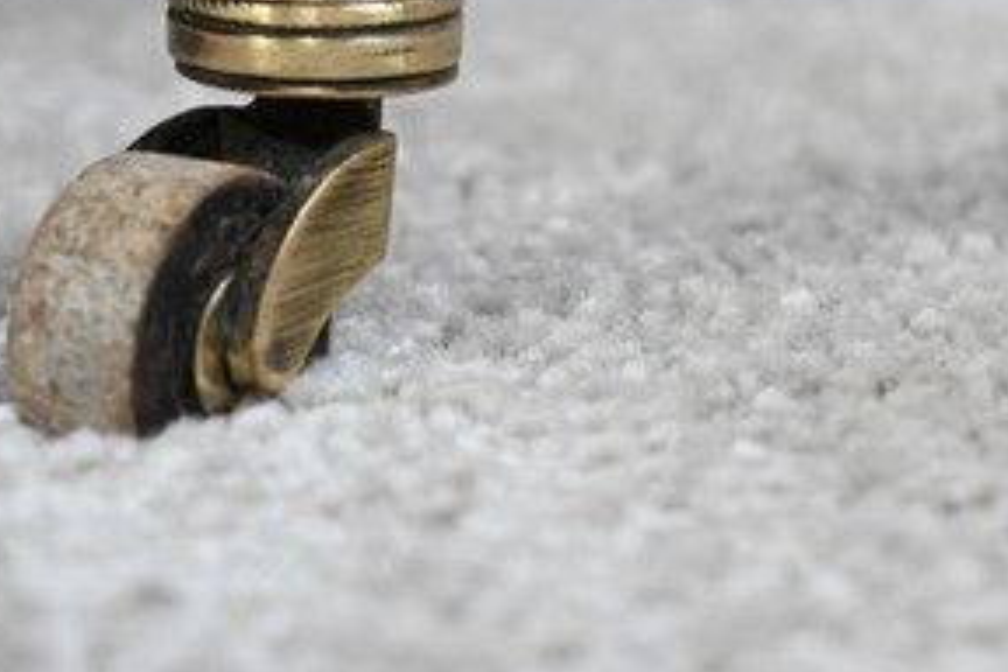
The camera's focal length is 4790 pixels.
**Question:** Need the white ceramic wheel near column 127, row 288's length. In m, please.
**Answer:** 0.028 meters

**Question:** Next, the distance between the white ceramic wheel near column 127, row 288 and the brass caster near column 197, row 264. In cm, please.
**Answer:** 1.0 centimeters

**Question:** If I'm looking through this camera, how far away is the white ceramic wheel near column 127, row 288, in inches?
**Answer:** 16.7 inches

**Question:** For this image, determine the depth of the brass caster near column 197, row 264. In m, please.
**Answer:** 0.431 meters

